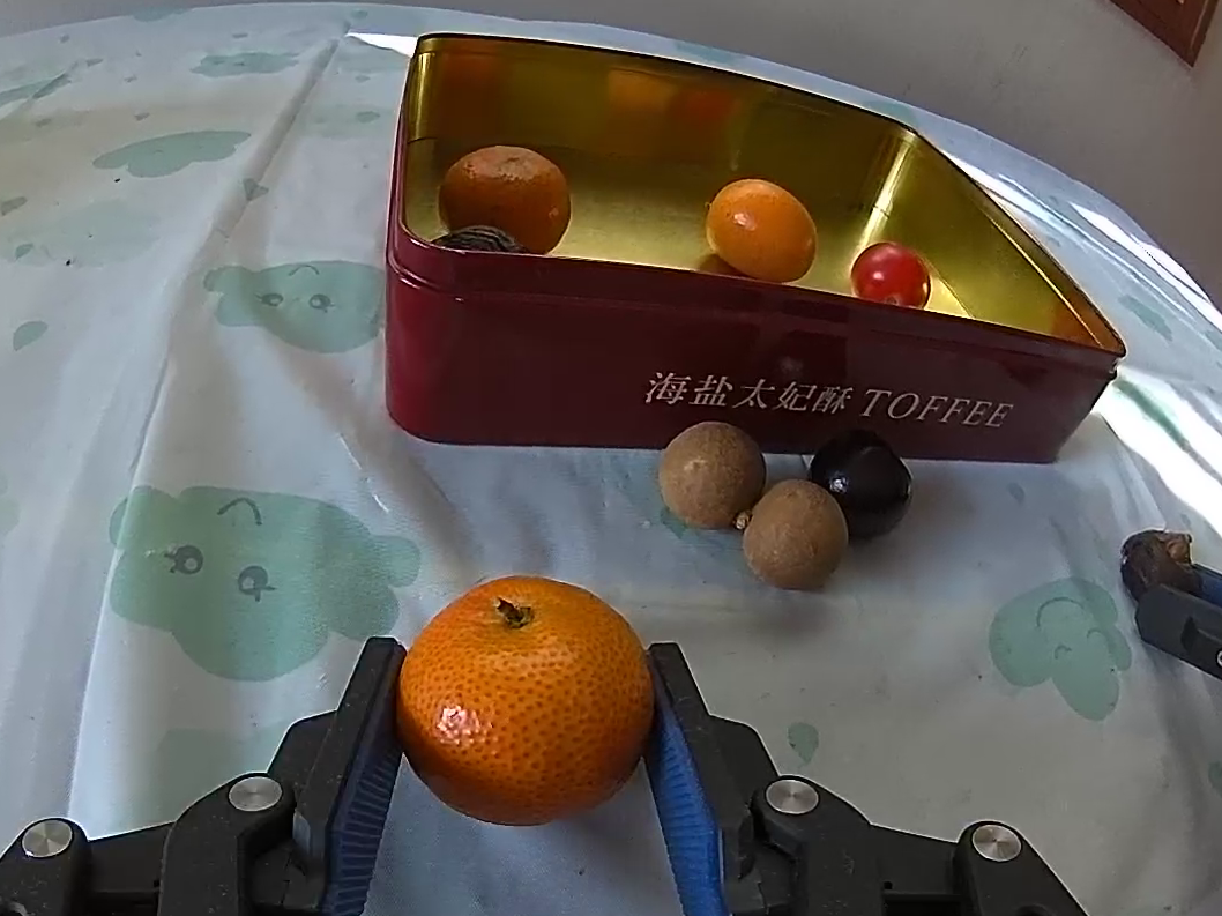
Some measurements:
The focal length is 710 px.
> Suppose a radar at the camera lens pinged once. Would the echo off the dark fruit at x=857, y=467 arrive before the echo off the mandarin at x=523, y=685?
No.
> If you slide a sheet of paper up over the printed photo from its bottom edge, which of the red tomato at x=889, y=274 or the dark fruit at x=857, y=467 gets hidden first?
The dark fruit.
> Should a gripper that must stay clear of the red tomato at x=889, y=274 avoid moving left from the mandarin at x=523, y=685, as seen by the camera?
No.
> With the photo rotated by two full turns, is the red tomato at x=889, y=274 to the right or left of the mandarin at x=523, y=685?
Right.
